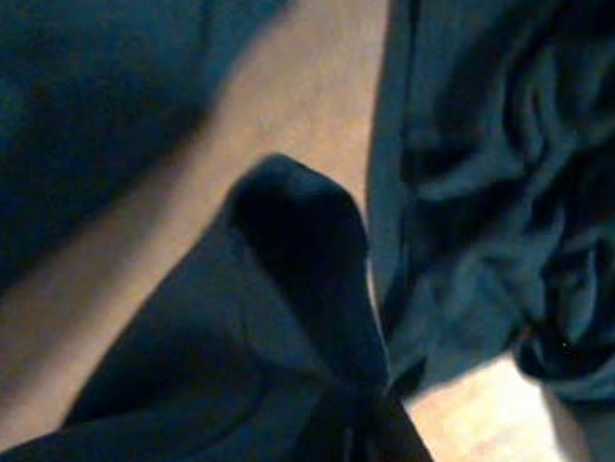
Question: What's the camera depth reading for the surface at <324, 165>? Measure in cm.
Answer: 25.7 centimeters

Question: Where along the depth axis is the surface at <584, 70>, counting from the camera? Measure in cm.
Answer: 19.3 centimeters

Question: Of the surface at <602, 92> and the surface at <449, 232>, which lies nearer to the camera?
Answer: the surface at <602, 92>

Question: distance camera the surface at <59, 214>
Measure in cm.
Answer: 28.1 centimeters

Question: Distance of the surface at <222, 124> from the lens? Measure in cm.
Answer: 26.1 centimeters

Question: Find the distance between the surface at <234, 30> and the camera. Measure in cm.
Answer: 25.2 centimeters

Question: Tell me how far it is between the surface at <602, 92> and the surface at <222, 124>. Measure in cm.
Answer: 16.6 centimeters

